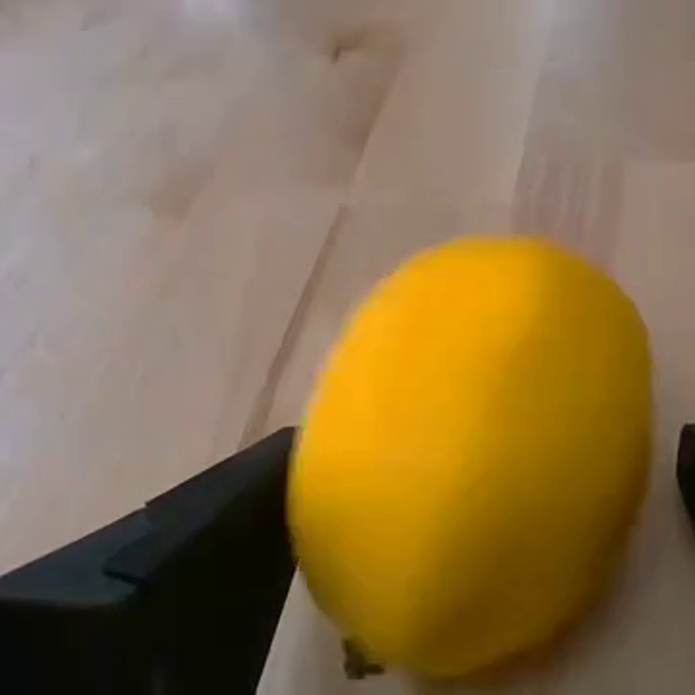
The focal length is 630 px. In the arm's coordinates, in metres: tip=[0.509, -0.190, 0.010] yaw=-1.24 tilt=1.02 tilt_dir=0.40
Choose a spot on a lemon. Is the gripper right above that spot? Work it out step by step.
Lemon: at (470, 454)
Where the gripper would land: (493, 463)
Error right in the image ≈ -0.002 m
Error up in the image ≈ -0.015 m
Image right, in the arm's axes = (cos(yaw), sin(yaw)) = (cos(-1.24), sin(-1.24)) = (0.325, -0.946)
Image up, in the arm's axes = (-sin(yaw), cos(yaw)) = (0.946, 0.325)
Move = error right · image right + error up · image up = -0.002 · (0.325, -0.946) + (-0.015) · (0.946, 0.325) = (-0.015, -0.003) m
Goal = tip + move = (0.509, -0.190) + (-0.015, -0.003) = (0.494, -0.193) m
Length of the move = √((-0.015)² + (-0.003)²) = 0.015 m
Lined up (within 0.02 m)? 0.015 < 0.02, so yes
